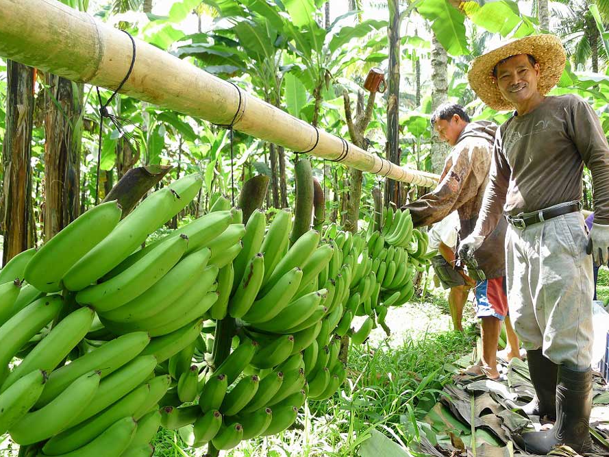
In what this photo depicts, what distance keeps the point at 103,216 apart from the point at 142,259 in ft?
0.34

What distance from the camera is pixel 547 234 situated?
2.40 metres

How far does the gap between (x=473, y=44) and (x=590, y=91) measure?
13734 mm

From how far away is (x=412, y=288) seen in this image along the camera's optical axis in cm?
263

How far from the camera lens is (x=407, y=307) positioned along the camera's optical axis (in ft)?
19.7

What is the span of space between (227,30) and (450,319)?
431cm

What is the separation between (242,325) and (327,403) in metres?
1.93

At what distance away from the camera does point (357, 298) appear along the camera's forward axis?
1866mm

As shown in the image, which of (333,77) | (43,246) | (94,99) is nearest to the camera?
(43,246)

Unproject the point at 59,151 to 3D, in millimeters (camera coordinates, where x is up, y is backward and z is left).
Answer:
(358, -2025, 1143)

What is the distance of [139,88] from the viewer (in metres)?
0.85

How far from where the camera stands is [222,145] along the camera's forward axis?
542cm

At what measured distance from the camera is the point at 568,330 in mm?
2327

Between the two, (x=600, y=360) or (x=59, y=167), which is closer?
(x=59, y=167)

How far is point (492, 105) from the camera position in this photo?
10.1ft

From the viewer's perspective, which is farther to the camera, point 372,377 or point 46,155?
point 372,377

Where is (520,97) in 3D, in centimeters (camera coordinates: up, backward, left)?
(74, -247, -122)

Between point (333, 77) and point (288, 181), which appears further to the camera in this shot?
point (288, 181)

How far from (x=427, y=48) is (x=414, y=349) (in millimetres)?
5731

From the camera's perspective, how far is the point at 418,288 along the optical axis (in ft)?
21.5

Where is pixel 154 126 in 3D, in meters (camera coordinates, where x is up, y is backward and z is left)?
(1.34, -5.70, 1.97)

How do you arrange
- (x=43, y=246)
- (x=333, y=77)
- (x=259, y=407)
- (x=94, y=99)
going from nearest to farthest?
(x=43, y=246)
(x=259, y=407)
(x=333, y=77)
(x=94, y=99)

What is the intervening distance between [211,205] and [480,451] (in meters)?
2.15
